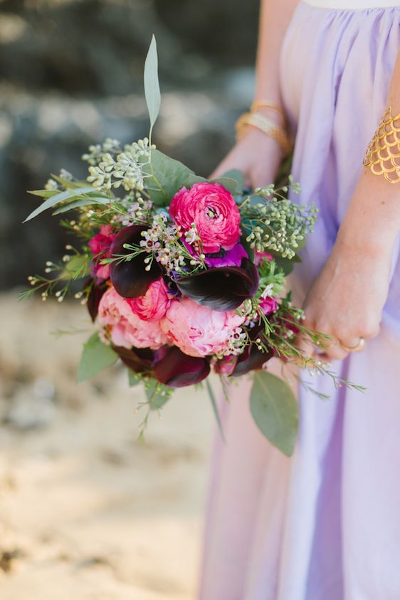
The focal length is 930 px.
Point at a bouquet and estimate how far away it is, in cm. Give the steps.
Location: (182, 274)
Opposite edges: (85, 155), (296, 428)
Size in the image = sqrt((296 - 85)^2 + (428 - 155)^2) = 345 px
True size: about 33.2 cm
Depth = focal length * true size / size in the image = 930 * 33.2 / 345 = 89.5 cm
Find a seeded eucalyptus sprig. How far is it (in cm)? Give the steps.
Location: (276, 220)
Opposite edges: (245, 196), (304, 242)
Size in the image = sqrt((304 - 245)^2 + (242 - 196)^2) = 75 px
True size: about 7.3 cm
Depth = focal length * true size / size in the image = 930 * 7.3 / 75 = 90.5 cm
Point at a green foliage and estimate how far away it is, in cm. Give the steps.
Location: (152, 83)
Opposite edges: (150, 138), (151, 37)
Size in the image = sqrt((151 - 150)^2 + (138 - 37)^2) = 101 px
True size: about 9.3 cm
Depth = focal length * true size / size in the image = 930 * 9.3 / 101 = 85.6 cm
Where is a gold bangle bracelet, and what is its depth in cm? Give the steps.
Location: (264, 128)
Opposite edges: (239, 117), (291, 144)
Size in the image = sqrt((291 - 239)^2 + (144 - 117)^2) = 59 px
True size: about 6.8 cm
Depth = focal length * true size / size in the image = 930 * 6.8 / 59 = 107.2 cm
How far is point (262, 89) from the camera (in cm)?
109.5
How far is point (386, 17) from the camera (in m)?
0.91
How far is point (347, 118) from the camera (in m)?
0.94
